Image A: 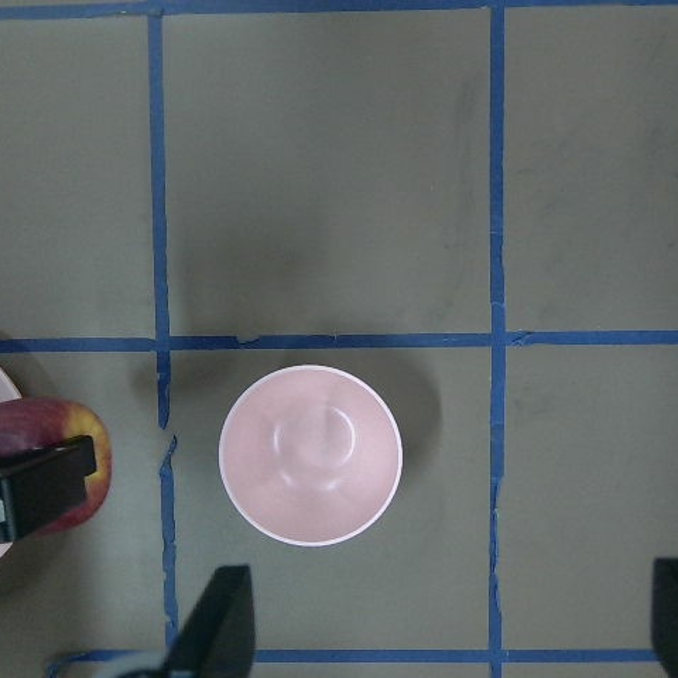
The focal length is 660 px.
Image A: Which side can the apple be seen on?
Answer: Left.
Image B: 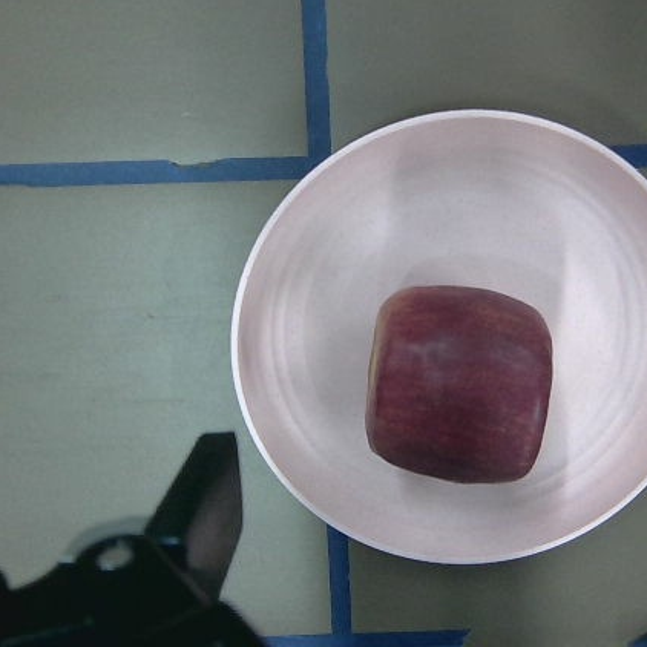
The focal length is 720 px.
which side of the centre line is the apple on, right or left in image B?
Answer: Right.
